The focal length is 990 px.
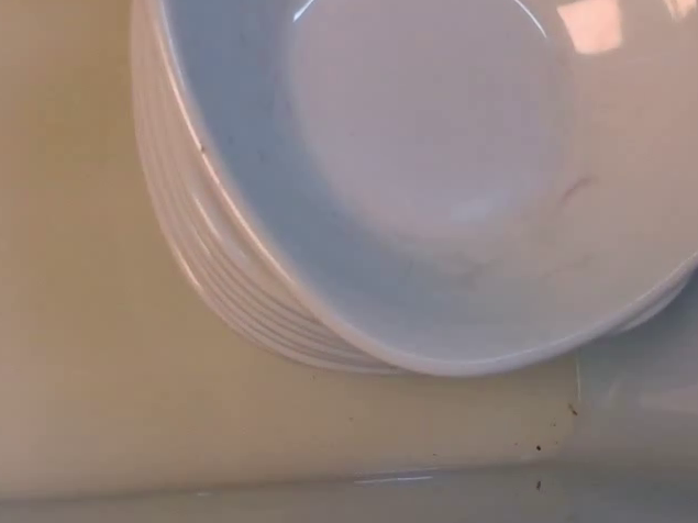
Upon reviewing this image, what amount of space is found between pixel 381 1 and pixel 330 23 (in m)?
0.013

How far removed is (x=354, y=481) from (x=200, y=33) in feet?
0.400

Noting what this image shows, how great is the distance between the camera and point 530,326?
0.618 feet

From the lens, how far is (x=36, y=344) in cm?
24.0

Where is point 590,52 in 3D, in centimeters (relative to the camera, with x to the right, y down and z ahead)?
(5.3, -4.6, 21.3)

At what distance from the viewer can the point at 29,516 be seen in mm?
222

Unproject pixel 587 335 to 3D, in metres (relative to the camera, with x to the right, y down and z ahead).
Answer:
(0.046, 0.014, 0.188)

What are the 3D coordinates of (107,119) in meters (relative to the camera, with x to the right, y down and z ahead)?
(-0.059, -0.035, 0.256)

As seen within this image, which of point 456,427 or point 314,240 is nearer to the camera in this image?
point 314,240

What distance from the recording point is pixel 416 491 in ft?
0.776

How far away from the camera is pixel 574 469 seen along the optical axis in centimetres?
24.7

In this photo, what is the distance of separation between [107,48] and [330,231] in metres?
0.104

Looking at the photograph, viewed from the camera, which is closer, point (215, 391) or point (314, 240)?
point (314, 240)

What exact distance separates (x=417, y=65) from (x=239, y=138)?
0.155 feet

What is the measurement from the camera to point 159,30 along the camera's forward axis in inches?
6.53

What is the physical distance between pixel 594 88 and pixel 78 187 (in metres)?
0.126

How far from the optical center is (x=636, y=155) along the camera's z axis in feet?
0.673

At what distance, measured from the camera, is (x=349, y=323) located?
170 mm

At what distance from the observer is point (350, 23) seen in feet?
0.664

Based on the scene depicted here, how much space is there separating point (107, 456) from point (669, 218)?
140 millimetres

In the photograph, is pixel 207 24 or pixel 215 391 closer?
pixel 207 24
